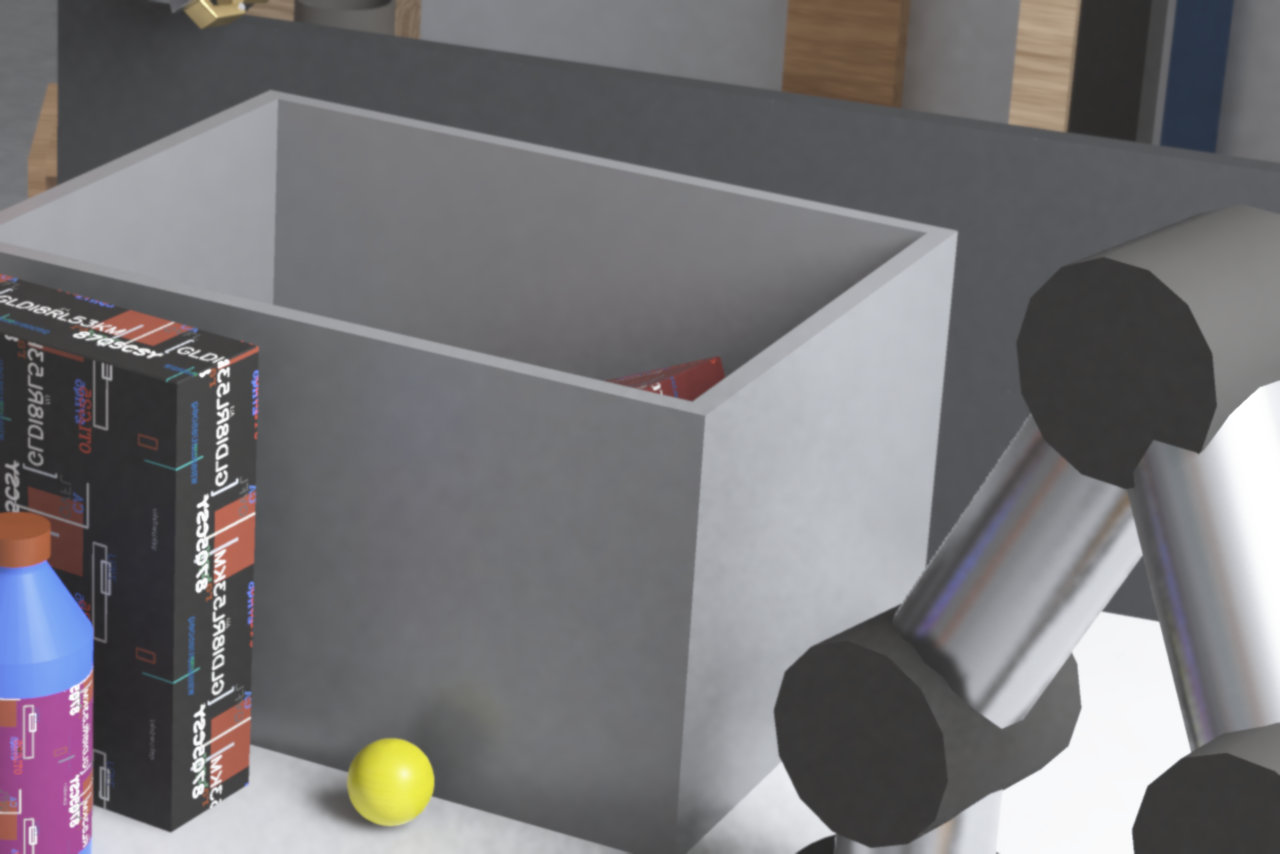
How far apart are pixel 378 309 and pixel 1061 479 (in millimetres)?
641

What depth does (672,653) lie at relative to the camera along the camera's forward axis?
1641 mm

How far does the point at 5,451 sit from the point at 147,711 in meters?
0.133

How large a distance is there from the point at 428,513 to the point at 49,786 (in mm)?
212

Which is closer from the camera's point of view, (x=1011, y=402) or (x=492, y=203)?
(x=492, y=203)

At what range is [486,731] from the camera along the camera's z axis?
5.575ft

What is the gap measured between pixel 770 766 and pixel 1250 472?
1.462ft

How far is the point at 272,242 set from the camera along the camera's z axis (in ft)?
6.616

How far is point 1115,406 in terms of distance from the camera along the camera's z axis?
4.601 feet

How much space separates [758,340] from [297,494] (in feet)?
1.005

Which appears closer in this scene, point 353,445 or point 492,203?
point 353,445

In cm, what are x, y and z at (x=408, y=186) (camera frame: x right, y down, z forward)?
(-12.3, -12.8, 196.9)

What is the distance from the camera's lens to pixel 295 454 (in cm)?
169.8

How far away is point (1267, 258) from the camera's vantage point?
141.8cm

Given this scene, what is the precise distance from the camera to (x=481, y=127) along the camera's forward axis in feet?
7.728

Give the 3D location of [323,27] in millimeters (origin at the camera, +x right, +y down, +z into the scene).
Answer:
(-204, -258, 2382)

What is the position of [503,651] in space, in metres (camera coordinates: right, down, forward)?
(-0.062, 0.102, 1.681)

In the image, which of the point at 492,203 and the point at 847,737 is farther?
the point at 492,203

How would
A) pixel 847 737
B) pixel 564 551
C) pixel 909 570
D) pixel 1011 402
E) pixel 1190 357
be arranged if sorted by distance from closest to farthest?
pixel 1190 357
pixel 847 737
pixel 564 551
pixel 909 570
pixel 1011 402

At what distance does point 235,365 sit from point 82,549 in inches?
4.35

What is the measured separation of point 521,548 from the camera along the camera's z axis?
165.9cm

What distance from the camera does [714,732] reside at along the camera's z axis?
1688 mm

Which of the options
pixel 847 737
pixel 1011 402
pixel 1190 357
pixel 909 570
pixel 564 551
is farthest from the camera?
pixel 1011 402
